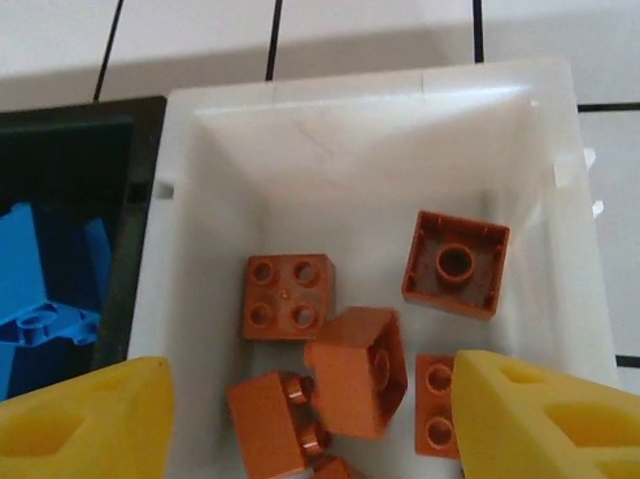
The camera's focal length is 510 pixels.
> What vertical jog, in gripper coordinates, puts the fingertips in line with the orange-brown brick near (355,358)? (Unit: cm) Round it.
It's 4cm down in the gripper's frame.
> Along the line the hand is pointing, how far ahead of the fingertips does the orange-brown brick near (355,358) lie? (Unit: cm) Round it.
Approximately 5cm.
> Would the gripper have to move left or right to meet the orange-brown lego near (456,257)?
Looks like right.
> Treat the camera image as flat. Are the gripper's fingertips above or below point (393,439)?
In the camera image, the gripper's fingertips are above point (393,439).
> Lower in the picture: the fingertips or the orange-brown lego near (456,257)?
The fingertips are lower in the picture.
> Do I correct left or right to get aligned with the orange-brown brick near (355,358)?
Pretty sure it's right.
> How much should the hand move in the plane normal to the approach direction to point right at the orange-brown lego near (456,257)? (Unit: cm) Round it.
Move 5cm right and 3cm down.
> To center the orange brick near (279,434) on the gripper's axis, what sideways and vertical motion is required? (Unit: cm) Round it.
The gripper should go 1cm left and 7cm down.
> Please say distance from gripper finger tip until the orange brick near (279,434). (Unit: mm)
83mm in a straight line.
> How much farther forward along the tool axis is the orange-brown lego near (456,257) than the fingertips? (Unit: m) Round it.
0.09m or so.
